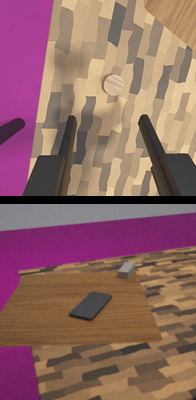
camera to the point at [166, 64] distance pls
21.2 centimetres
Range to the cylinder seen at [112, 84]?
17.5 centimetres
Which object has the greater depth, the point at [35, 27] or the point at [114, 124]?
the point at [35, 27]
closer to camera: the point at [115, 123] or the point at [7, 36]?
the point at [115, 123]
Camera distance of the point at [80, 72]?
18.5 centimetres
How much distance separates the camera from the point at [129, 117]?
21.2 centimetres
